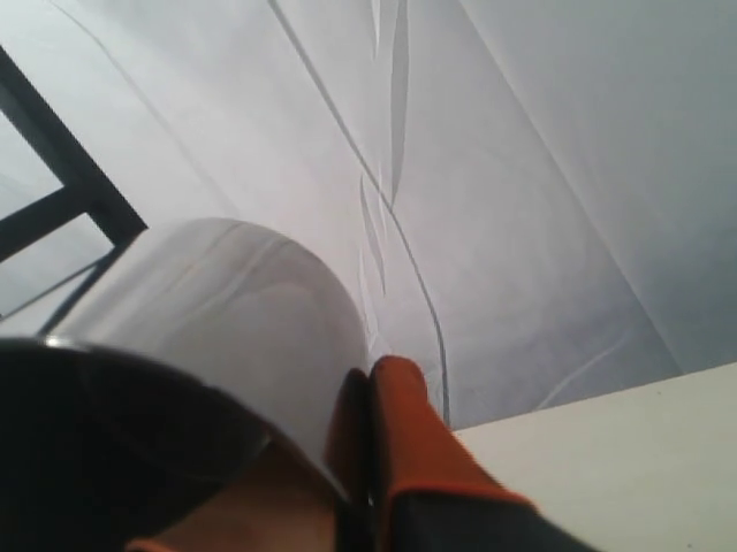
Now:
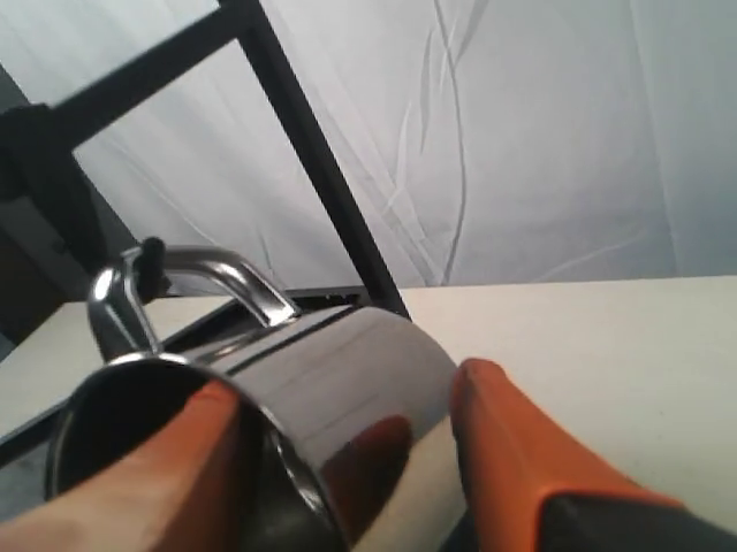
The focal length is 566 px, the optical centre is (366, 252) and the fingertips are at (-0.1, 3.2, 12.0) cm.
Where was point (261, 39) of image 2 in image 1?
[111, 210]
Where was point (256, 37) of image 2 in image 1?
[105, 209]
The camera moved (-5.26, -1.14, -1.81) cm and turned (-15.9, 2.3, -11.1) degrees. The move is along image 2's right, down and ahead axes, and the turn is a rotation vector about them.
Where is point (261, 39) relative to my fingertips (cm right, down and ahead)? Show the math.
In image 1: (111, 210)
Lens distortion: small
Corrected for the turn = (111, 210) rotated by (15.9, -2.3, 11.1) degrees = (93, -14)
Shift in x = 93 − 261 = -168 px
Pixels from centre = 93 − 366 = -273 px
Depth = (focal length × move right − pixels from centre × move ahead) ÷ shift = (566 × (-5.26) − (-273) × (-1.81)) ÷ (-168) = (-2977.16 − 494.13) ÷ (-168) = -3471.29 ÷ (-168) = 20.7 cm
Right of the camera = (x − centre x) × depth ÷ focal length = (261 − 366) × 20.7 ÷ 566 = -3.8 cm
Down from the camera = (y − centre y) × depth ÷ focal length = (39 − 252) × 20.7 ÷ 566 = -7.8 cm
From the fingertips = (right, down, depth) − fingertips = (-3.8, -7.8, 20.7) − (-0.1, 3.2, 12.0) = (-3.7, -11.0, 8.7) cm
If I closed now, would that point be between the fingertips? no
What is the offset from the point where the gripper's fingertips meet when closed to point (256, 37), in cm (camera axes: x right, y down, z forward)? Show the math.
In image 1: (105, 209)
Lens distortion: small
Corrected for the turn = (105, 209) rotated by (15.9, -2.3, 11.1) degrees = (86, -17)
Shift in x = 86 − 256 = -170 px
Pixels from centre = 86 − 366 = -280 px
Depth = (focal length × move right − pixels from centre × move ahead) ÷ shift = (566 × (-5.26) − (-280) × (-1.81)) ÷ (-170) = (-2977.16 − 506.8) ÷ (-170) = -3483.96 ÷ (-170) = 20.5 cm
Right of the camera = (x − centre x) × depth ÷ focal length = (256 − 366) × 20.5 ÷ 566 = -4.0 cm
Down from the camera = (y − centre y) × depth ÷ focal length = (37 − 252) × 20.5 ÷ 566 = -7.8 cm
From the fingertips = (right, down, depth) − fingertips = (-4.0, -7.8, 20.5) − (-0.1, 3.2, 12.0) = (-3.9, -11.0, 8.5) cm
If I closed now, would that point be between the fingertips? no
